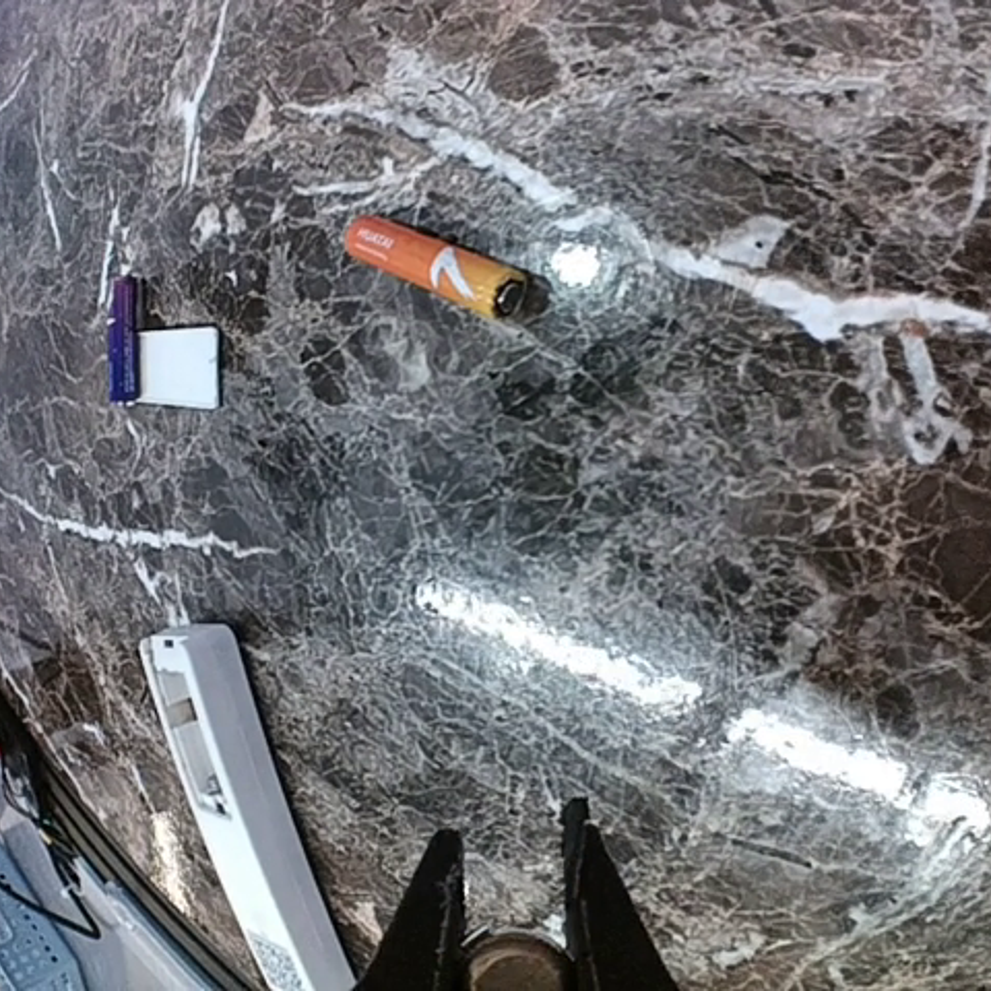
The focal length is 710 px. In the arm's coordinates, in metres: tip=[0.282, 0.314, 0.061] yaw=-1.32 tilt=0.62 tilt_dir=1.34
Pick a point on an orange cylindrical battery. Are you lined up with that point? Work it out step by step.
Orange cylindrical battery: pixel (463, 277)
Going straight down, the gripper lands at: (645, 722)
Error right in the picture ~ -0.034 m
Error up in the picture ~ 0.086 m
Picture right, in the arm's axes = (cos(yaw), sin(yaw)) = (cos(-1.32), sin(-1.32)) = (0.248, -0.969)
Picture up, in the arm's axes = (-sin(yaw), cos(yaw)) = (0.969, 0.248)
Move = error right * picture right + error up * picture up = -0.034 * (0.248, -0.969) + 0.086 * (0.969, 0.248) = (0.075, 0.054) m
Target = tip + move = (0.282, 0.314) + (0.075, 0.054) = (0.357, 0.368) m
Distance to move = sqrt(0.075**2 + 0.054**2) = 0.092 m
Lined up (within 0.02 m)? 0.092 >= 0.02, so no
